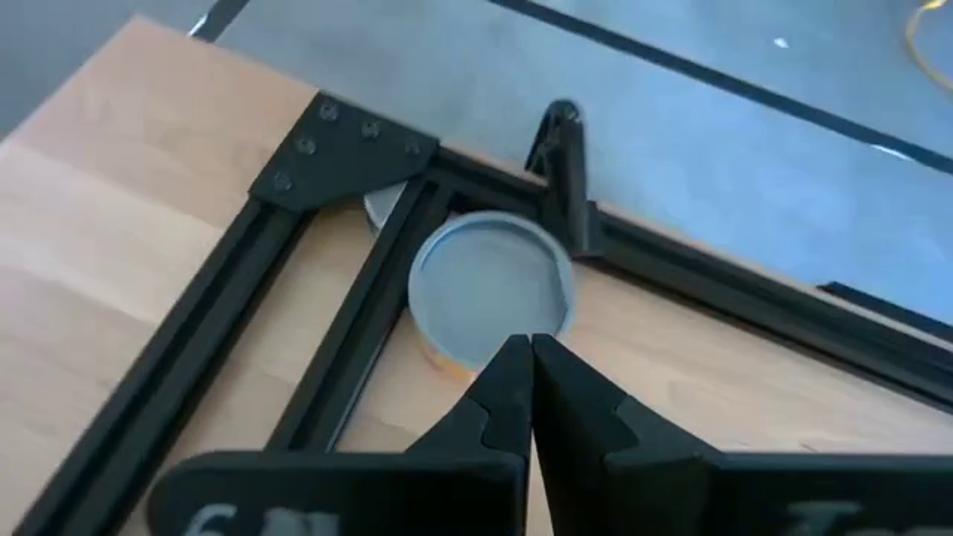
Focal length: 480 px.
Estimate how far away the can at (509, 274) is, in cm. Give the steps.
Physical span ≈ 6.5 cm
Opposite edges: (413, 316), (565, 250)
Span in pixels = √((565 - 413)² + (316 - 250)²) = 166 px
Distance = focal length × physical span / span in pixels = 480 × 6.5 / 166 = 18.8 cm
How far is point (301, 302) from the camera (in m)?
0.20
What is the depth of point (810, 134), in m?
1.47
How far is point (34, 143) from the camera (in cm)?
21.4
